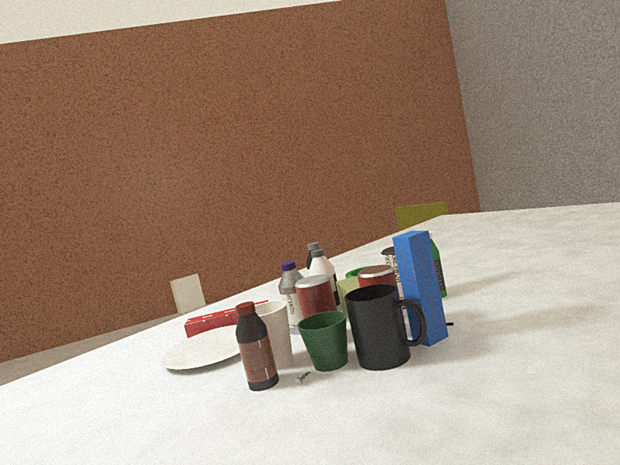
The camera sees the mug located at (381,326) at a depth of 65.3 cm.
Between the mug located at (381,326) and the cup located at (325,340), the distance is 9.2 cm.
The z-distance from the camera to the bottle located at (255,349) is 67.6 cm.
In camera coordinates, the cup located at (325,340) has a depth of 68.3 cm.
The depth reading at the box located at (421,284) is 69.7 cm.
